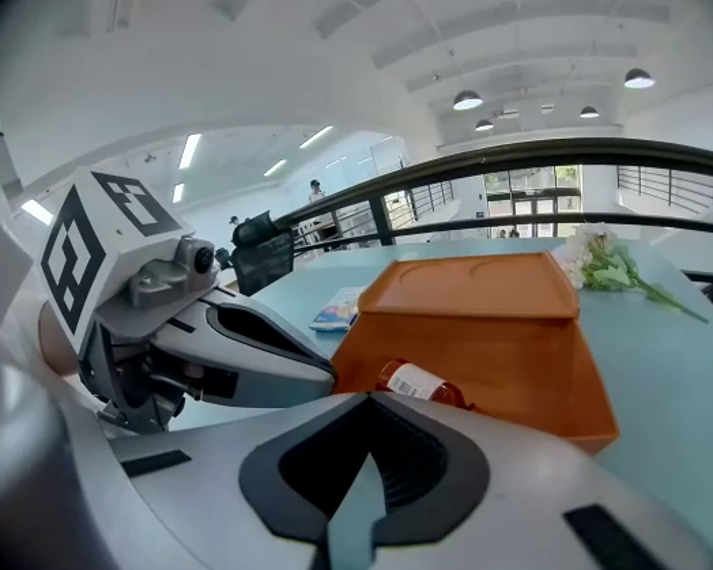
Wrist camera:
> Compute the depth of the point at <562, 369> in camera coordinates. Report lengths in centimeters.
13.7 cm
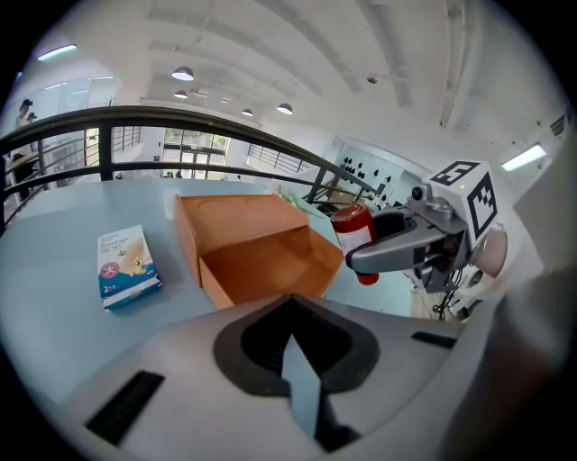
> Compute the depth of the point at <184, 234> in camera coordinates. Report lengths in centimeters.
17.0 cm
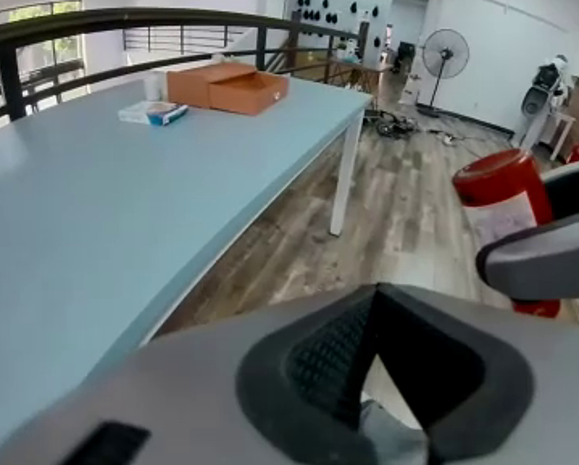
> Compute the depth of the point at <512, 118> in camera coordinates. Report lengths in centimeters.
263.0 cm
